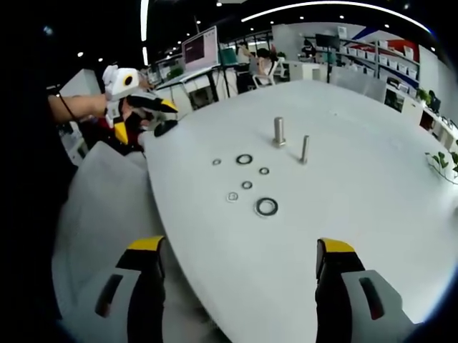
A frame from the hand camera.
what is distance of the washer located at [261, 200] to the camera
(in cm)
approx. 23.4 centimeters

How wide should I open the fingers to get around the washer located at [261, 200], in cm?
approx. 3.5 centimeters

